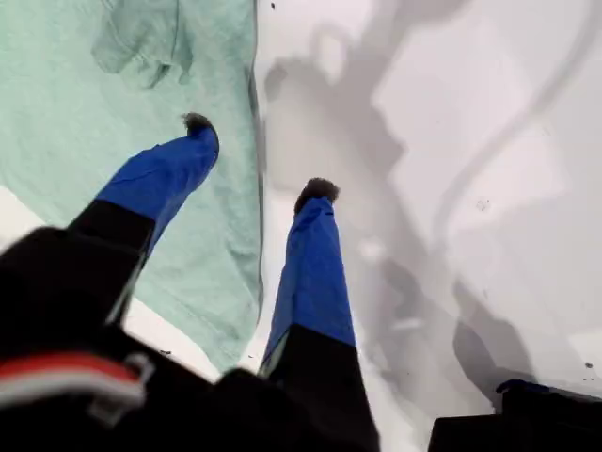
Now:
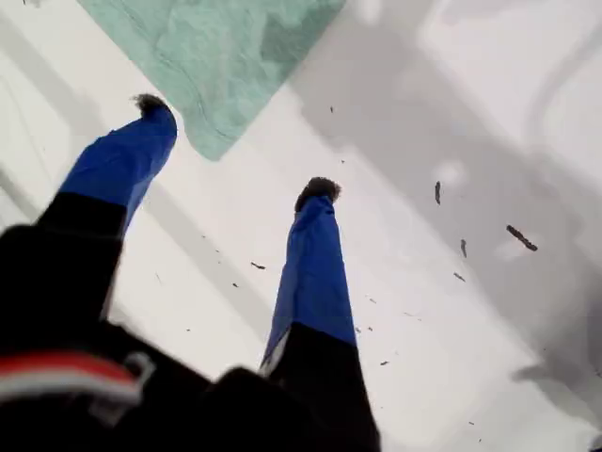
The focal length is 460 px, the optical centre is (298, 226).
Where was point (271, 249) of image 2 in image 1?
[164, 313]
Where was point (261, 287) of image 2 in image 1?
[168, 352]
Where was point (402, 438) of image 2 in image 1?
out of view
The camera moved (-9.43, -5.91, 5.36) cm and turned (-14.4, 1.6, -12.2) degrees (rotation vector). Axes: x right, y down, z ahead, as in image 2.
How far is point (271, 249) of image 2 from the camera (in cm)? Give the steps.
Same point in image 1: (164, 313)
Lens distortion: small
Without the rotation = (164, 313) rotated by (14.4, -1.6, 12.2) degrees = (148, 166)
Parallax in x = 148 − 271 = -123 px
Pixels from centre = 148 − 298 = -150 px
Depth = (focal length × move right − pixels from centre × move ahead) / parallax = (460 × (-9.43) − (-150) × 5.36) / (-123) = (-4337.8 − (-804)) / (-123) = -3533.8 / (-123) = 28.7 cm
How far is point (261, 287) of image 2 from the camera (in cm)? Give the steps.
Same point in image 1: (168, 352)
Lens distortion: small
Without the rotation = (168, 352) rotated by (14.4, -1.6, 12.2) degrees = (147, 204)
Parallax in x = 147 − 261 = -114 px
Pixels from centre = 147 − 298 = -151 px
Depth = (focal length × move right − pixels from centre × move ahead) / parallax = (460 × (-9.43) − (-151) × 5.36) / (-114) = (-4337.8 − (-809.36)) / (-114) = -3528.44 / (-114) = 31.0 cm
